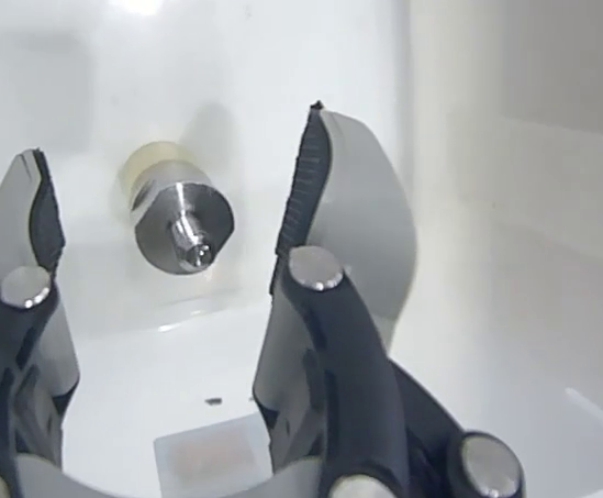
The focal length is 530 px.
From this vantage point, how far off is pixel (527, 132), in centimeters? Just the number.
15.2
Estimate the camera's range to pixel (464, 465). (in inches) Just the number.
3.0
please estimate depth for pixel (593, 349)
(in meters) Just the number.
0.154
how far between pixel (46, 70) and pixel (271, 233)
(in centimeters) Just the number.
9.3
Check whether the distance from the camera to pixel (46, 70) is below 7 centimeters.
no
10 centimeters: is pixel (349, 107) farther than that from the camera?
yes
